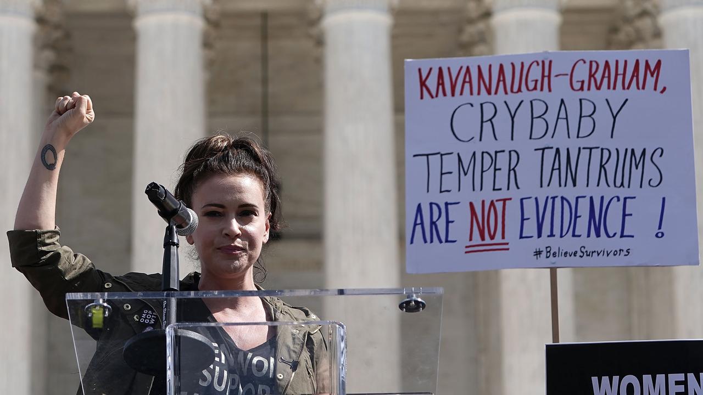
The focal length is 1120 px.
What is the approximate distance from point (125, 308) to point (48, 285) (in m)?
0.90

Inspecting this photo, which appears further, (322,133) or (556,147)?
(322,133)

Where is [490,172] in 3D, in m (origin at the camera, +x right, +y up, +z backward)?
(1.34, 0.24, -10.81)

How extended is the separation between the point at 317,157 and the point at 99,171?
25.9 feet

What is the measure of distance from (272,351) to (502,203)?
5.71 meters

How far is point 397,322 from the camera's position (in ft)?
18.0

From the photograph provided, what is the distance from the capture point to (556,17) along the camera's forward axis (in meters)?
31.8

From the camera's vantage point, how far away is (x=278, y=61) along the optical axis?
133 ft

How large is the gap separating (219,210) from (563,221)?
5139mm

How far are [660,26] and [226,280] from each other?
2817 cm

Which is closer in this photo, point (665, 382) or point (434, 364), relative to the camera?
point (434, 364)

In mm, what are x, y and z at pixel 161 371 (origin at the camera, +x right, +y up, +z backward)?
(-895, -820, -5285)

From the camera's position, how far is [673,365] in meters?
7.90

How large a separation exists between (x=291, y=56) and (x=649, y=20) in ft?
42.5

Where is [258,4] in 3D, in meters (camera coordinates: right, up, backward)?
(-2.89, 6.04, -34.97)

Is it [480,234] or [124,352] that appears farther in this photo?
[480,234]

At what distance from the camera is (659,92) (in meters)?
10.8

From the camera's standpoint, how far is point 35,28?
31.9m

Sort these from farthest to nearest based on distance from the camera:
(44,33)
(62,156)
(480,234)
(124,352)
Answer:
(44,33) → (480,234) → (62,156) → (124,352)

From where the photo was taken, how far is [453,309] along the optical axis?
133 feet

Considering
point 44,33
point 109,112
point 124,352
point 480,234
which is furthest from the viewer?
point 109,112

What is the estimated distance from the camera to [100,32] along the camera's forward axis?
38.7m

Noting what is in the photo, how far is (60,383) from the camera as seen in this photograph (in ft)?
128
